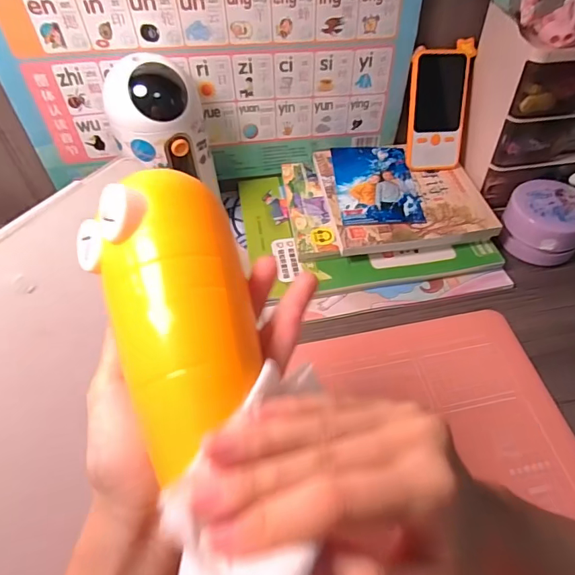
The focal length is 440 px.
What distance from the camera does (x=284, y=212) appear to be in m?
0.509

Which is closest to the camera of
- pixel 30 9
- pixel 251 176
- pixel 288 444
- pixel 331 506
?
pixel 331 506

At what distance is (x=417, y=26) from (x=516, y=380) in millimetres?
348

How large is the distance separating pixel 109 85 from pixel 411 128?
0.988 ft

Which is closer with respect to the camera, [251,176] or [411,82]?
[411,82]

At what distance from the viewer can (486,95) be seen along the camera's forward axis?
455 millimetres

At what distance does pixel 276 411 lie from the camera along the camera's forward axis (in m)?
0.162

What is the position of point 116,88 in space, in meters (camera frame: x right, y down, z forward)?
(-0.140, -0.164, 0.383)

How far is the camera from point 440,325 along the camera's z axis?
41.7cm

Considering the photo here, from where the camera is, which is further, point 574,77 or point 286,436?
point 574,77

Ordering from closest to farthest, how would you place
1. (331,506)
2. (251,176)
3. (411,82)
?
(331,506) → (411,82) → (251,176)

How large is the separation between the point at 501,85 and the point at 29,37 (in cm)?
43.0

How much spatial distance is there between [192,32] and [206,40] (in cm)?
1.3

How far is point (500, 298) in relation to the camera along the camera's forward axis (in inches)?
17.30

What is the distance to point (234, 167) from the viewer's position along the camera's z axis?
1.748 ft

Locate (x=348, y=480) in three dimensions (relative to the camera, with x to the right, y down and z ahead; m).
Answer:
(0.019, 0.060, 0.134)

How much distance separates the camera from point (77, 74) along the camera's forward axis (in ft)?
1.424

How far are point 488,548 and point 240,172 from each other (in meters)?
0.460

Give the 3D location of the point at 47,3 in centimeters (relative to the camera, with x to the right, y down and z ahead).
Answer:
(-19.6, -23.4, 38.9)

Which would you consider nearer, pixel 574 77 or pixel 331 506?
pixel 331 506

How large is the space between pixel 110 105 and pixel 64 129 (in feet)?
0.324

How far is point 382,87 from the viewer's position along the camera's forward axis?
0.476 meters

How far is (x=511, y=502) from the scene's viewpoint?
0.193 m
